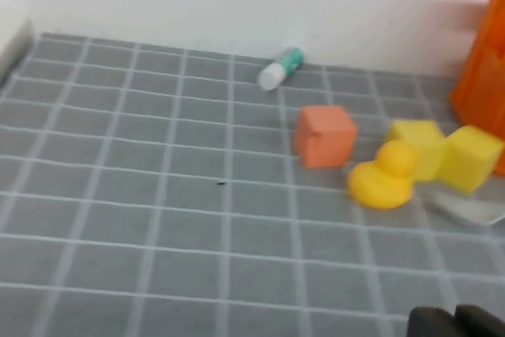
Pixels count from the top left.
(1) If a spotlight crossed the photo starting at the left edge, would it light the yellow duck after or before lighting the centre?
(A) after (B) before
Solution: A
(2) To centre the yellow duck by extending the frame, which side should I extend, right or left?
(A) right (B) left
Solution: A
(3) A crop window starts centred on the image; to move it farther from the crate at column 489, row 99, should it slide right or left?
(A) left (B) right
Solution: A
